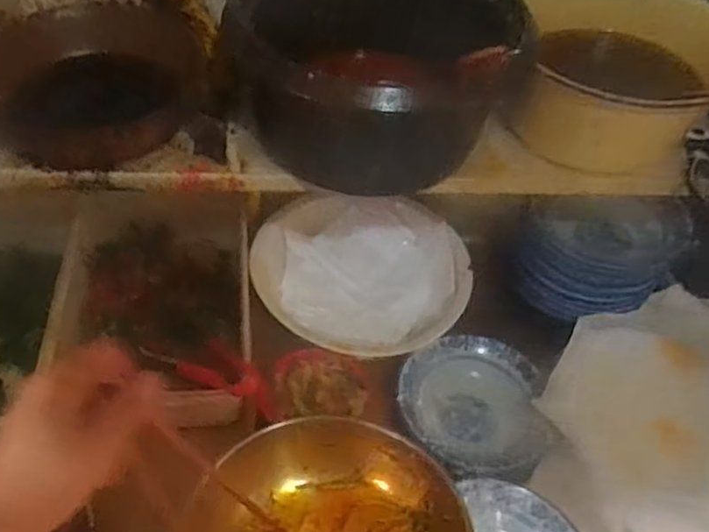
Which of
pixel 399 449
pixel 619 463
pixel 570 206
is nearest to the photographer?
pixel 399 449

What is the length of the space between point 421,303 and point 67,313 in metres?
0.425

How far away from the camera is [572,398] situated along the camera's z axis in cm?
71.2

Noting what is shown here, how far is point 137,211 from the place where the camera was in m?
0.872

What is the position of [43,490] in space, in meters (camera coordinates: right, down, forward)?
(-0.162, 0.117, 0.323)

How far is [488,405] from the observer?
75.6 cm

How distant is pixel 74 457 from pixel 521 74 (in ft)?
1.576

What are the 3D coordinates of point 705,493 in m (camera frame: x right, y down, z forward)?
(0.336, 0.223, 0.678)

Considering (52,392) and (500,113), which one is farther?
(500,113)

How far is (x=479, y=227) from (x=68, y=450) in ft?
2.340

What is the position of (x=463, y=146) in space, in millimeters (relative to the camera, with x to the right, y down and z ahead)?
(93, -105, 615)

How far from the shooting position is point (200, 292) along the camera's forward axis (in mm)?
856

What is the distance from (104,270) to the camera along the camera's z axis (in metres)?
0.803

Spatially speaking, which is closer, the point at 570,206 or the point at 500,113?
the point at 500,113

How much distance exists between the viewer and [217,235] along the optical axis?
912mm

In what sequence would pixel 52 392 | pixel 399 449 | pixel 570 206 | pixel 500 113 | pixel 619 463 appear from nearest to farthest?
pixel 52 392
pixel 399 449
pixel 500 113
pixel 619 463
pixel 570 206

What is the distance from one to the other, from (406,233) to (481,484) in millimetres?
345

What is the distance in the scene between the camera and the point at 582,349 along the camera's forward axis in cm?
75.1

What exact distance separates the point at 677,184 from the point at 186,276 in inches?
22.18

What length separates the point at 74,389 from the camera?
34.6cm

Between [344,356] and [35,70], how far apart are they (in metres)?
0.435

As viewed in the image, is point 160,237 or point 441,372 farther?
point 160,237

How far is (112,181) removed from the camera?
1.932 feet
